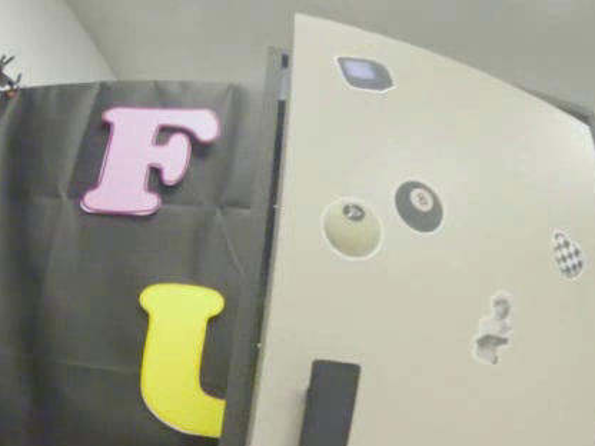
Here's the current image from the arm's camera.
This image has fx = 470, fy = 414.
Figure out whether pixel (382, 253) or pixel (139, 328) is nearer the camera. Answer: Pixel (382, 253)
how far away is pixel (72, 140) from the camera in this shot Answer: About 1016mm
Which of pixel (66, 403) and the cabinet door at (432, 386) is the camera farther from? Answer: Pixel (66, 403)
